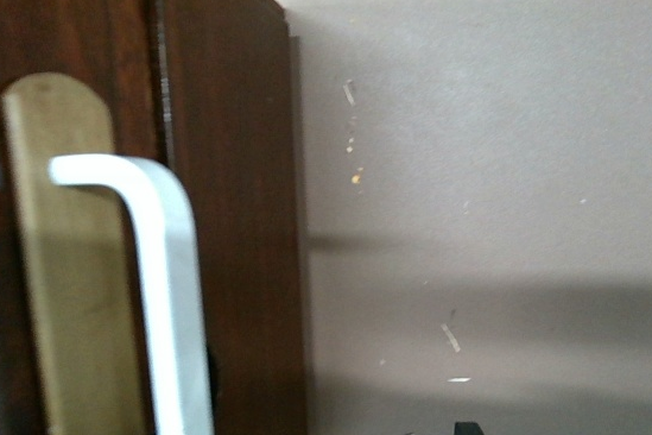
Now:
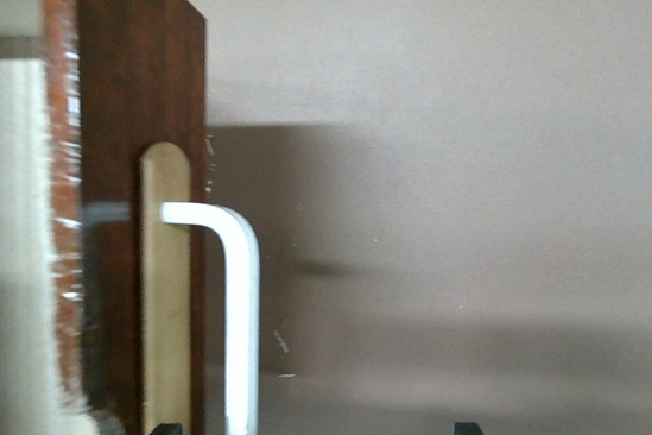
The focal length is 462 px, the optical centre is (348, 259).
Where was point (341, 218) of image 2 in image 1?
[535, 173]
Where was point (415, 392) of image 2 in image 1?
[643, 404]
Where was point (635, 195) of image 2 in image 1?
out of view
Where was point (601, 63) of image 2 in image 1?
out of view
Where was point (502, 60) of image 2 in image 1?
out of view
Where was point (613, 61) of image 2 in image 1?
out of view
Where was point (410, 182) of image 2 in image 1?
[640, 116]
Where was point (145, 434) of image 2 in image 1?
on the gripper
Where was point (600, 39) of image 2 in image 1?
out of view
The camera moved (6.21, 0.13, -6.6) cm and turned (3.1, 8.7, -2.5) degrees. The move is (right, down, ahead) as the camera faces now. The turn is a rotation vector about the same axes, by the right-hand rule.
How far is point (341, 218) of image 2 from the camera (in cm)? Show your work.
Same point in image 1: (535, 173)
Lens distortion: small
With the camera's turn undone = (535, 173) rotated by (-3.1, -8.7, 2.5) degrees = (459, 208)
Disparity in x = 459 - 341 = 118 px
Pixels from centre = 459 - 348 = 111 px
Depth = (focal length * move right - pixels from centre * move ahead) / disparity = (462 * 6.21 - 111 * (-6.6)) / 118 = (2869.02 - (-732.6)) / 118 = 3601.62 / 118 = 30.5 cm
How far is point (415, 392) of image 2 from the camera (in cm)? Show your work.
Same point in image 1: (643, 404)
Lens distortion: small
With the camera's turn undone = (643, 404) rotated by (-3.1, -8.7, 2.5) degrees = (550, 430)
Disparity in x = 550 - 415 = 135 px
Pixels from centre = 550 - 348 = 202 px
Depth = (focal length * move right - pixels from centre * move ahead) / disparity = (462 * 6.21 - 202 * (-6.6)) / 135 = (2869.02 - (-1333.2)) / 135 = 4202.22 / 135 = 31.1 cm
